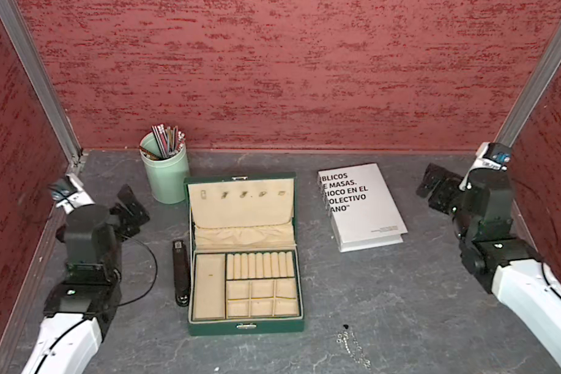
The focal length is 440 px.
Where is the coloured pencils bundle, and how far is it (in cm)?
(169, 140), 105.7 cm
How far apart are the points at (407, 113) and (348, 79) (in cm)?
20.3
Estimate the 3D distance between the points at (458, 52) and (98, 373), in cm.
103.7
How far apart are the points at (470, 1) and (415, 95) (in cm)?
25.1
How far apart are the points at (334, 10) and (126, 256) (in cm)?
71.8
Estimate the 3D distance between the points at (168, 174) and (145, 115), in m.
0.229
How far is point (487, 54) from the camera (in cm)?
103.8
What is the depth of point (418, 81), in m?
1.088
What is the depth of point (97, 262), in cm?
59.6
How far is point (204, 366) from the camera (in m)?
0.866
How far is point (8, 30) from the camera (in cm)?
95.5
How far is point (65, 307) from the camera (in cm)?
56.0
